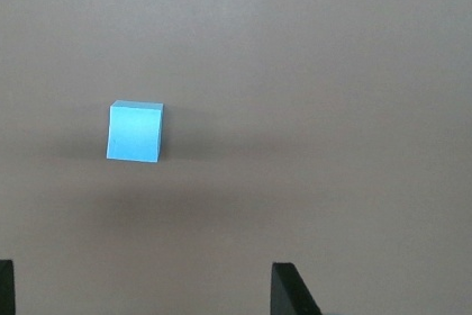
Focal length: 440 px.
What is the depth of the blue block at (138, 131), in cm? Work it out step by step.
Actual size ≈ 5.7 cm
Opposite edges: (109, 129), (160, 133)
Size in the image = √((160 − 109)² + (133 − 129)²) = 51 px
Distance from the camera = focal length × actual size ÷ size in the image = 440 × 5.7 ÷ 51 = 49.2 cm
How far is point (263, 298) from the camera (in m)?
0.586
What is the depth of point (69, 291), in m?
0.586
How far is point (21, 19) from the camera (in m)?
0.535
